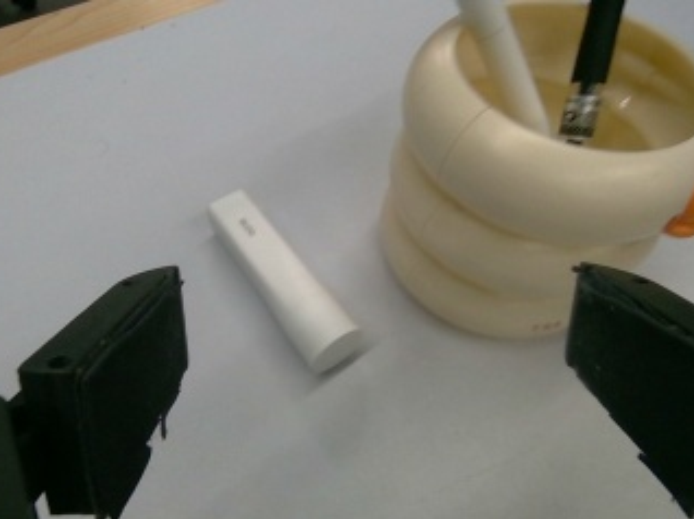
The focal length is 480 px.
To grasp the short white tube, what opening width is needed?

2.1 cm

what is distance of the black pen located at (594, 55) to the camera

16.3 cm

which one is more distant the white pen located at (503, 59) or the short white tube

The short white tube

Depth estimate for the bench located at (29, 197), please.

23.9 cm

